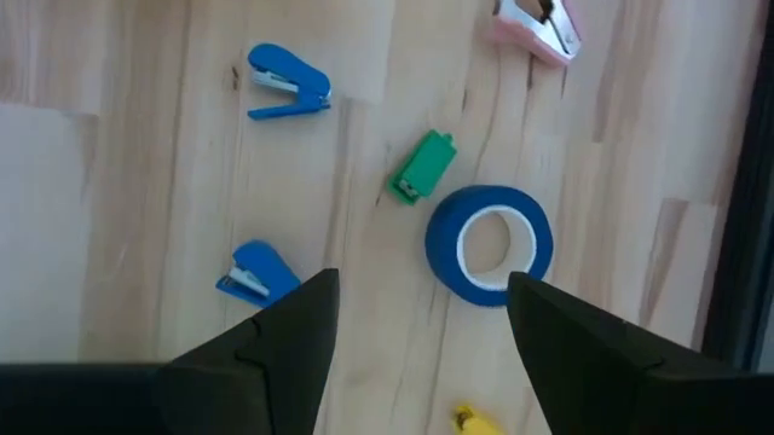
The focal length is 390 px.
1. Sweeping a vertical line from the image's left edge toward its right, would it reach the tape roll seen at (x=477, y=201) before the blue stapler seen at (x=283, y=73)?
no
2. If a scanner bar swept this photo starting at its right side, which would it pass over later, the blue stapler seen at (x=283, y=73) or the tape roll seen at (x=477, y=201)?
the blue stapler
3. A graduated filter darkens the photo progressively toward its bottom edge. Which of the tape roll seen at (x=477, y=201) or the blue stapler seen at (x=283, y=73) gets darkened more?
the tape roll
